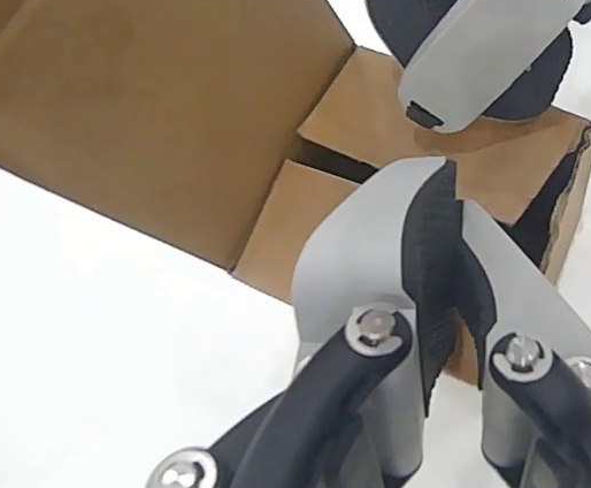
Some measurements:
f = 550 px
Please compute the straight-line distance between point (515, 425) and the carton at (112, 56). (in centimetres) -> 10.1 centimetres.
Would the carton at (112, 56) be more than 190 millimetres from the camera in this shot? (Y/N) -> N.
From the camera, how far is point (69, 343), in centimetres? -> 28.6 centimetres.
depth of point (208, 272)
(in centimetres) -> 26.7 centimetres.
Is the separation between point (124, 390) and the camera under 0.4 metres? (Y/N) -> Y.
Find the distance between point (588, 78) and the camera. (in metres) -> 0.220 metres.
